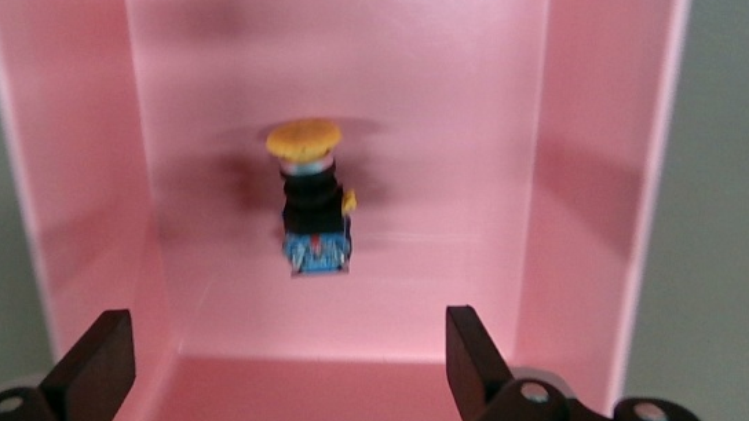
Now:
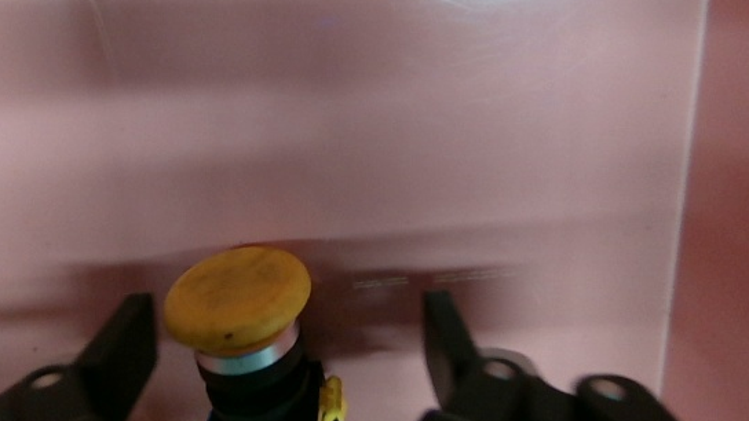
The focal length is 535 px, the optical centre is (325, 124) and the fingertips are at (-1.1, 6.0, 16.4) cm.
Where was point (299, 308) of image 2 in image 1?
[337, 141]
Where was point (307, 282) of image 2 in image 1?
[339, 136]
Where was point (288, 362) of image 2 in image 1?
[327, 174]
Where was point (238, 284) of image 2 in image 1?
[306, 129]
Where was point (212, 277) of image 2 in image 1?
[291, 128]
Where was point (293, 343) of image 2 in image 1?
[331, 164]
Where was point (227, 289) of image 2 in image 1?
[299, 136]
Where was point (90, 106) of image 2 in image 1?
[225, 46]
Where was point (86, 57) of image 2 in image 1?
[224, 19]
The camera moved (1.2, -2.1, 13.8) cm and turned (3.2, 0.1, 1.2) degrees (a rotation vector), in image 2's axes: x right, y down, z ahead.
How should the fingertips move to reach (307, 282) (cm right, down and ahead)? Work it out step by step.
In image 1: (339, 136)
Lens distortion: small
Without the rotation = (339, 136) rotated by (-3.2, -0.1, -1.2) degrees = (339, 166)
Parallax in y = 166 − 282 = -116 px
Pixels from centre = 166 − 124 = 42 px
Depth = (focal length × move down − pixels from centre × move ahead) / parallax = (535 × (-2.1) − 42 × 13.8) / (-116) = (-1123.5 − 579.6) / (-116) = -1703.1 / (-116) = 14.7 cm
Right of the camera = (x − centre x) × depth / focal length = (307 − 325) × 14.7 / 535 = -0.5 cm
Down from the camera = (y − centre y) × depth / focal length = (282 − 124) × 14.7 / 535 = 4.3 cm
Offset = (right, down, depth) − fingertips = (-0.5, 4.3, 14.7) − (-1.1, 6.0, 16.4) = (0.6, -1.7, -1.7) cm
Between the fingers? maybe
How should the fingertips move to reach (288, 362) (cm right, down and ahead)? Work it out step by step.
In image 1: (327, 174)
Lens distortion: small
Without the rotation = (327, 174) rotated by (-3.2, -0.1, -1.2) degrees = (327, 204)
Parallax in y = 204 − 362 = -158 px
Pixels from centre = 204 − 124 = 80 px
Depth = (focal length × move down − pixels from centre × move ahead) / parallax = (535 × (-2.1) − 80 × 13.8) / (-158) = (-1123.5 − 1104) / (-158) = -2227.5 / (-158) = 14.1 cm
Right of the camera = (x − centre x) × depth / focal length = (288 − 325) × 14.1 / 535 = -1.0 cm
Down from the camera = (y − centre y) × depth / focal length = (362 − 124) × 14.1 / 535 = 6.3 cm
Offset = (right, down, depth) − fingertips = (-1.0, 6.3, 14.1) − (-1.1, 6.0, 16.4) = (0.1, 0.3, -2.3) cm
Between the fingers? yes
